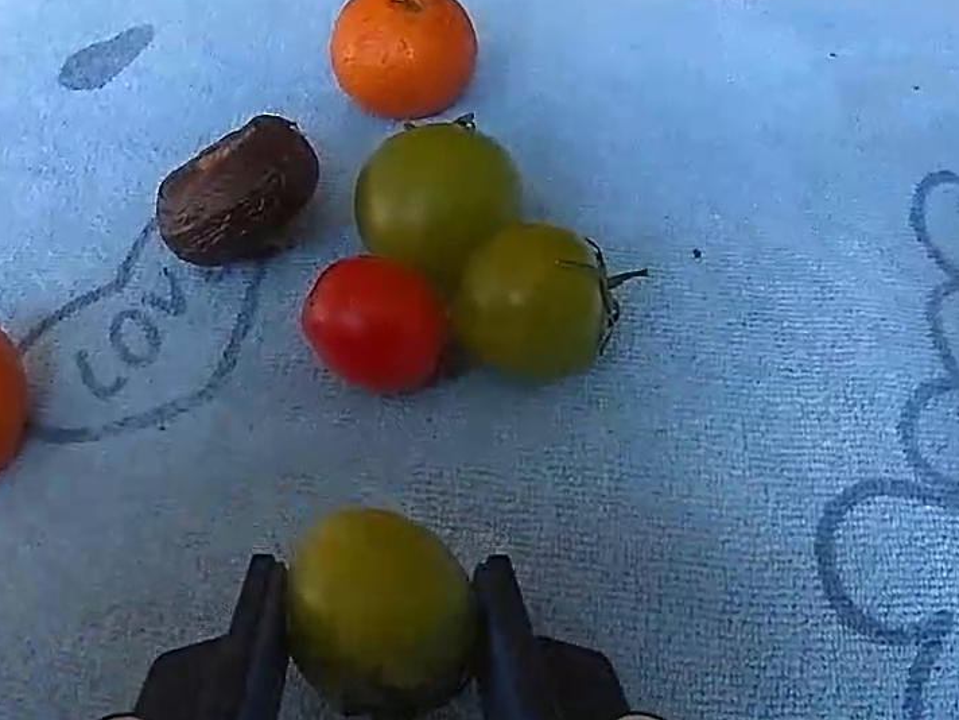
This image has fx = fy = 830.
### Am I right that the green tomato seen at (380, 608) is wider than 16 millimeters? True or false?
True.

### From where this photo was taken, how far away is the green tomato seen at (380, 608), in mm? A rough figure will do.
107

